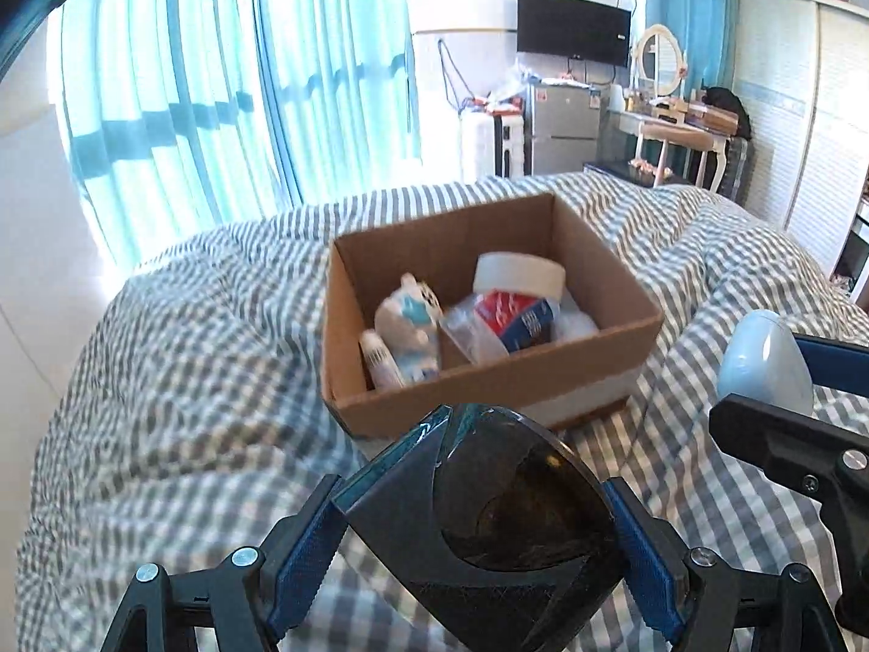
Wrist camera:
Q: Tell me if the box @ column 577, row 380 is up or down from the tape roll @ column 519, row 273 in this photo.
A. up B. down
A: B
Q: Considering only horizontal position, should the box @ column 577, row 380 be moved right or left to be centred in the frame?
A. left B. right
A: A
